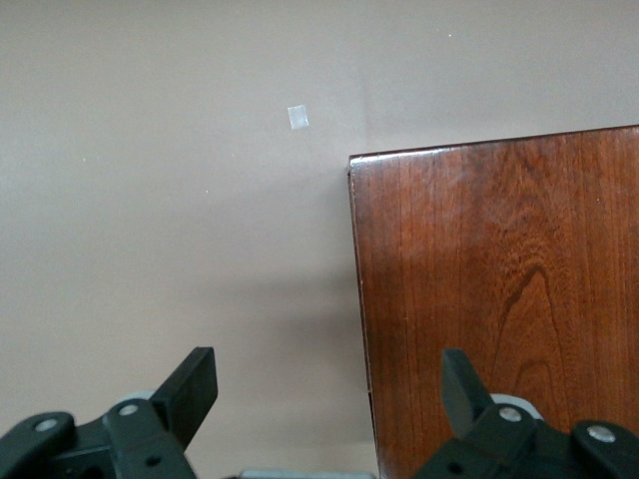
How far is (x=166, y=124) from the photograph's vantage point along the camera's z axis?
538 mm

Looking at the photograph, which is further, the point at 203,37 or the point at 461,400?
the point at 203,37

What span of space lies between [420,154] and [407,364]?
191mm

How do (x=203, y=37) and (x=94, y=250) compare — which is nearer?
(x=203, y=37)

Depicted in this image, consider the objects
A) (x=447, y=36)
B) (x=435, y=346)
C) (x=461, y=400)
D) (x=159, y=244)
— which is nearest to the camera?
(x=461, y=400)

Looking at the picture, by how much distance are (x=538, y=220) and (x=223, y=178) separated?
0.397 m

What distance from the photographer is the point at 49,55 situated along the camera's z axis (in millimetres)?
531

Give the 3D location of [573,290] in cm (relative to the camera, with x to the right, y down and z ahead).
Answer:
(22.6, 4.2, 34.5)

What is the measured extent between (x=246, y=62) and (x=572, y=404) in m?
0.548

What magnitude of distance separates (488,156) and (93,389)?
2.117 feet

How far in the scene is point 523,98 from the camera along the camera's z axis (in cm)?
51.8

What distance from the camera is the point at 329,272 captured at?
1.835 ft

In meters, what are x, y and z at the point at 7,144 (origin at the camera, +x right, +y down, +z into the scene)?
(-0.452, -0.143, 0.550)

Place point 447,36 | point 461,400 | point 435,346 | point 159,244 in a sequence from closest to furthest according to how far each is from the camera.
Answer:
1. point 461,400
2. point 435,346
3. point 447,36
4. point 159,244

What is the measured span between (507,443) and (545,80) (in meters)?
0.564

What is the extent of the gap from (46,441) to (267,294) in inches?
18.78

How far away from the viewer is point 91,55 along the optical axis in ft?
1.733

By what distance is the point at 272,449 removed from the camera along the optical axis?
1.979ft

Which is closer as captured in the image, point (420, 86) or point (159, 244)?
point (420, 86)

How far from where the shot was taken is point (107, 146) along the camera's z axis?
1.789 feet

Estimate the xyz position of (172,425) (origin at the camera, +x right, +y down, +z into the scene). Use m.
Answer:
(-0.044, 0.053, 0.111)

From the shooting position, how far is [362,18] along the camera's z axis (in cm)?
51.0

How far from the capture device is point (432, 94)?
0.521m
